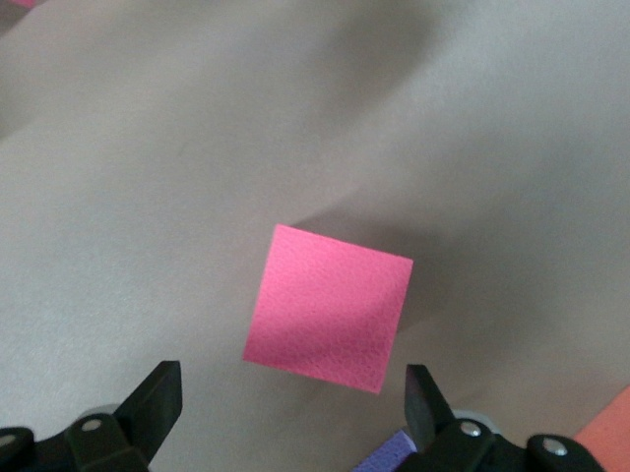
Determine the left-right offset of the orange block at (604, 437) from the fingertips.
Maybe 17.1 cm to the right.
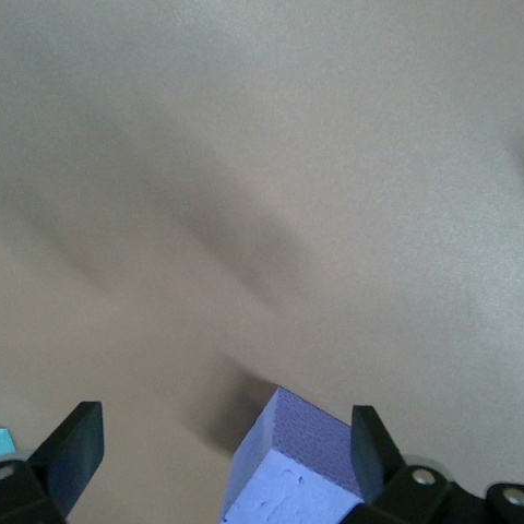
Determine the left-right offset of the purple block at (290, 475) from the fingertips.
Maybe 2.8 cm to the right.
